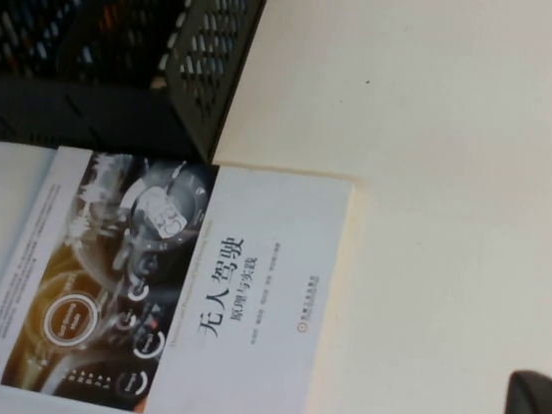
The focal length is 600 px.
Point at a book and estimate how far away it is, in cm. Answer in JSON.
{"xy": [165, 288], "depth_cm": 43.9}
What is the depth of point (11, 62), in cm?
51.7
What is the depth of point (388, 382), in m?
0.393
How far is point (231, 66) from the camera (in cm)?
49.7
